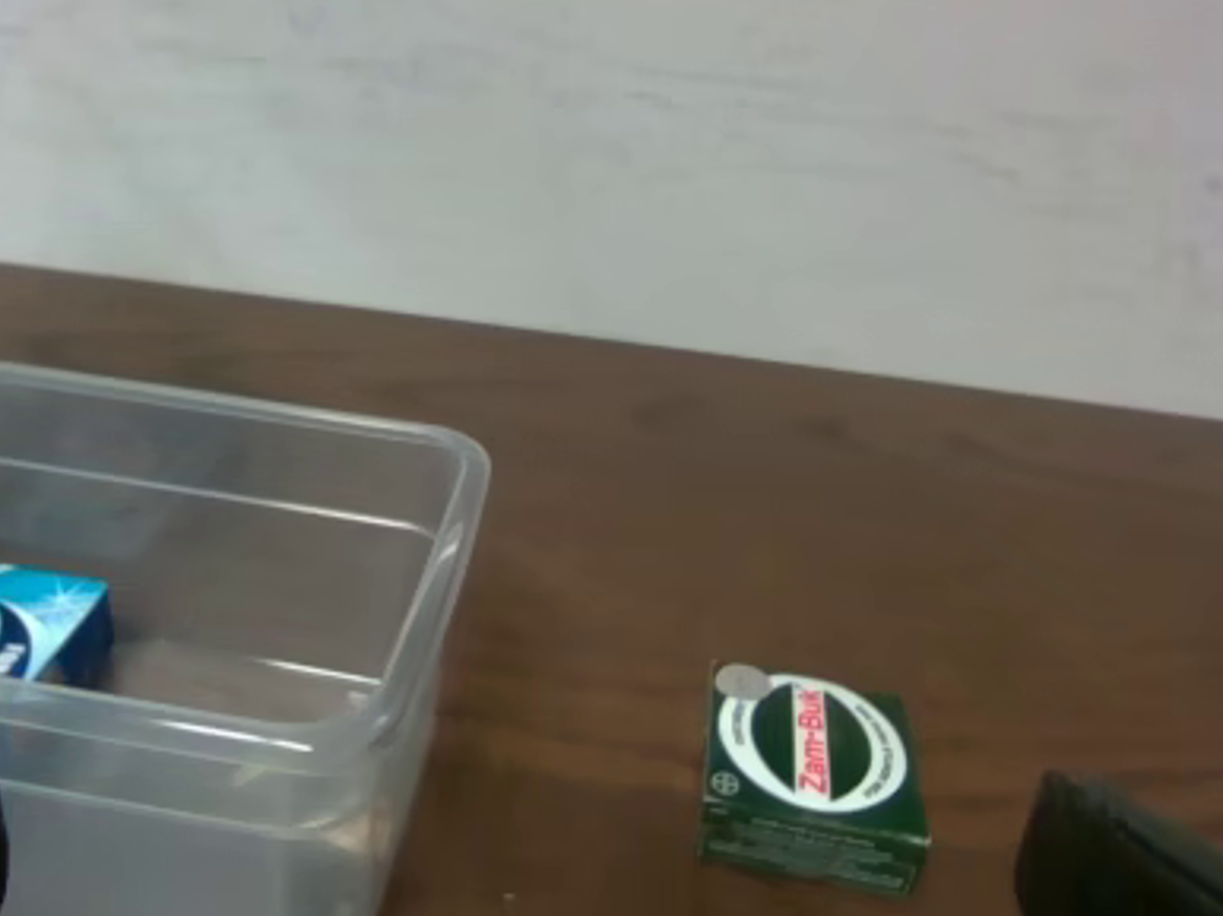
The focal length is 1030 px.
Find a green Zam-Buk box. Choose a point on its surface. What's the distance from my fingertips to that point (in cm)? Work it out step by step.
Where the fingertips would meet: pixel (508, 849), depth ~ 9.5 cm
Green Zam-Buk box: pixel (812, 781), depth ~ 29.4 cm
Forward = object depth - fingertip depth = 29.4 - 9.5 = 19.9 cm
Right of the fingertips ~ 8.7 cm
Down from the fingertips ~ 5.4 cm
Total distance = sqrt(forward**2 + right**2 + down**2) = sqrt(19.9**2 + 8.7**2 + 5.4**2) = 22.4 cm
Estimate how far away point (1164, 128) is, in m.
0.51
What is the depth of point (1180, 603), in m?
0.43
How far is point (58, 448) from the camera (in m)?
0.32
